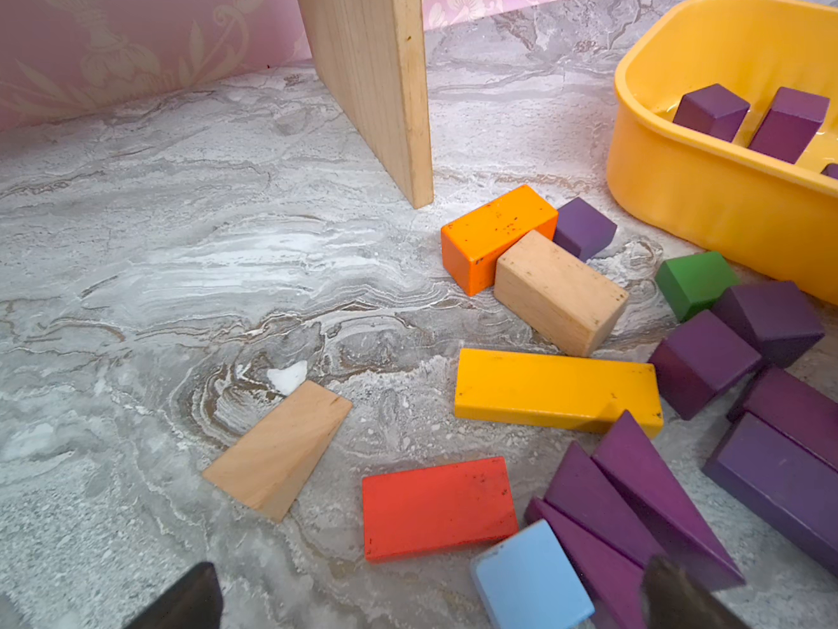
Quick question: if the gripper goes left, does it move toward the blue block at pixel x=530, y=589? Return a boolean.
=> false
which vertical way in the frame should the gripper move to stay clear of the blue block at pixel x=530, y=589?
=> up
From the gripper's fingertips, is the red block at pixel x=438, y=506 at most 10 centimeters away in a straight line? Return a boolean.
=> true
